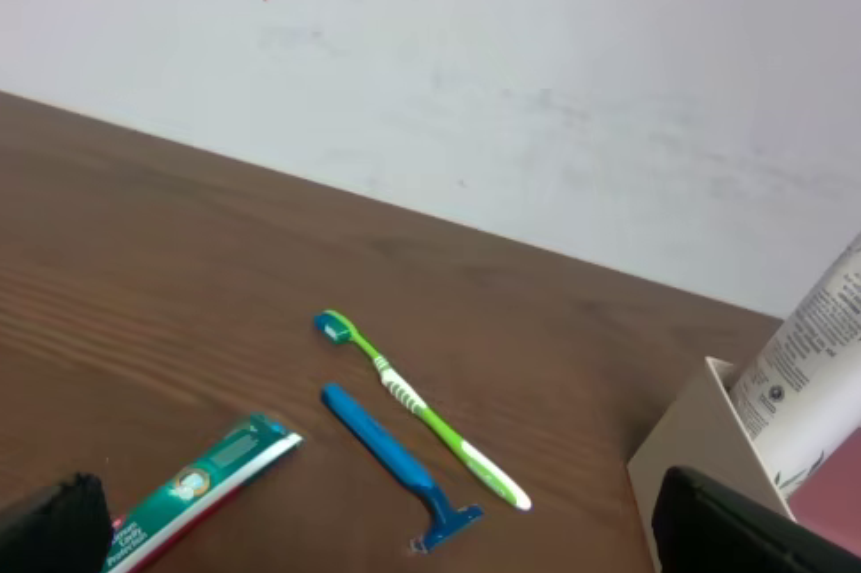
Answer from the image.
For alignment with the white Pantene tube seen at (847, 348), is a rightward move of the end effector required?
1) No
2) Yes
2
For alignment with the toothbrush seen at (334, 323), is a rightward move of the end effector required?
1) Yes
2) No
2
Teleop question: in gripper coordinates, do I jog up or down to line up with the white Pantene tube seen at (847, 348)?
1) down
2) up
1
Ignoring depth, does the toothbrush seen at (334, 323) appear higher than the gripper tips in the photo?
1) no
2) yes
2
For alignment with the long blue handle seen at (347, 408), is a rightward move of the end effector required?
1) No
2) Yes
1
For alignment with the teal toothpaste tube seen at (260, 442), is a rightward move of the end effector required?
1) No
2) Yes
1
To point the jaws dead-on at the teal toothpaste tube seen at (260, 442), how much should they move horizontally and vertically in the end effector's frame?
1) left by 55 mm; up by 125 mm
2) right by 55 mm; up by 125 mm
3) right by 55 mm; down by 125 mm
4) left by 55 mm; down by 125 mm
4
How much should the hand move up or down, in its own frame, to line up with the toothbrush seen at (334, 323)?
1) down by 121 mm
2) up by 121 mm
1
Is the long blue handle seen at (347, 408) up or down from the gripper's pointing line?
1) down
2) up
1
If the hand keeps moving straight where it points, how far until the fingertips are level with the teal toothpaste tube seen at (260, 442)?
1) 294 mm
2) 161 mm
2
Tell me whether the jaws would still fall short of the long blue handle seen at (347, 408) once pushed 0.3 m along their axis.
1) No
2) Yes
1
